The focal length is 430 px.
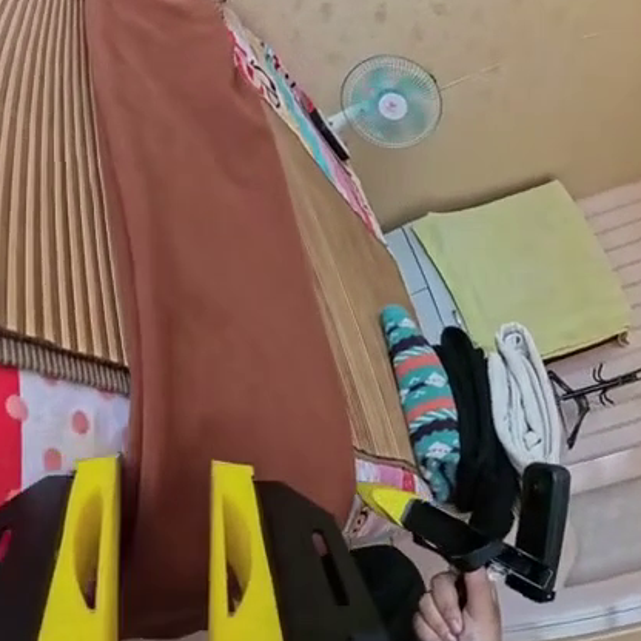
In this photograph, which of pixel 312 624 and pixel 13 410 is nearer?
pixel 312 624

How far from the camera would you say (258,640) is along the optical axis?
6.2 centimetres

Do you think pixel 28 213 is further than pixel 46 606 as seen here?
Yes

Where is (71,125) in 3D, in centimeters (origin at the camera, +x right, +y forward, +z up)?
(-13.2, 22.7, 12.7)

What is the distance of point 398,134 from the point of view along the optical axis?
1.672m

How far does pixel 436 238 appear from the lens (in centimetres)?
249.6

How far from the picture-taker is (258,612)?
6.7cm

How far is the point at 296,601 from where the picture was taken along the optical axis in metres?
0.072

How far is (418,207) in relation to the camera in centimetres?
257.0

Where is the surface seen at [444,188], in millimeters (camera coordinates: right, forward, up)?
(710, 2490, 750)

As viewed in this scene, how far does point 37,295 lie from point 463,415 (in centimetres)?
78.0

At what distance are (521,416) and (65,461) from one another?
842mm

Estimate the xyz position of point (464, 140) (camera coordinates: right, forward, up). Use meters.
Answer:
(0.766, 2.224, 0.934)

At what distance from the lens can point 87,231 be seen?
19.8cm

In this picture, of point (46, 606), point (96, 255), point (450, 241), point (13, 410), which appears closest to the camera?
point (46, 606)

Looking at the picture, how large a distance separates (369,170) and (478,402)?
65.62 inches

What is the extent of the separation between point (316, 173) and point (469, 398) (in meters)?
0.609

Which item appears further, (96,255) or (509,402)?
(509,402)

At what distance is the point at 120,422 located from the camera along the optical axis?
0.176 metres

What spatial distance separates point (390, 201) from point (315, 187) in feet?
5.273

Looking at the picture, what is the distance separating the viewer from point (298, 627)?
6.6cm

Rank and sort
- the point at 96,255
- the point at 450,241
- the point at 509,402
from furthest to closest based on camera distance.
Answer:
the point at 450,241 > the point at 509,402 > the point at 96,255

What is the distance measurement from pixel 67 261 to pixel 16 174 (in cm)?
5.1
